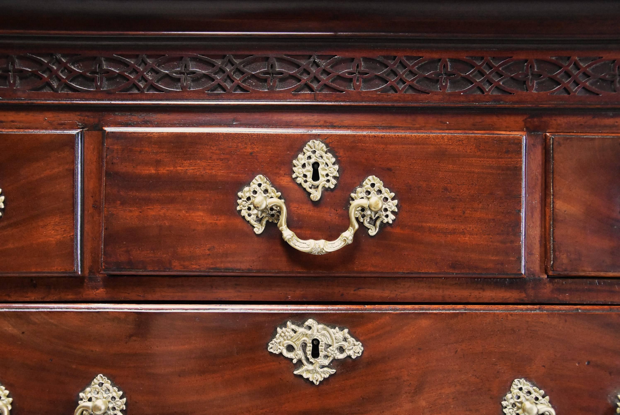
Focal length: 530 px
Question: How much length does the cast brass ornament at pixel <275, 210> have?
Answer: It measures roughly 123 millimetres.

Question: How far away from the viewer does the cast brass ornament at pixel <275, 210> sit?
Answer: Roughly 417 millimetres from the viewpoint.

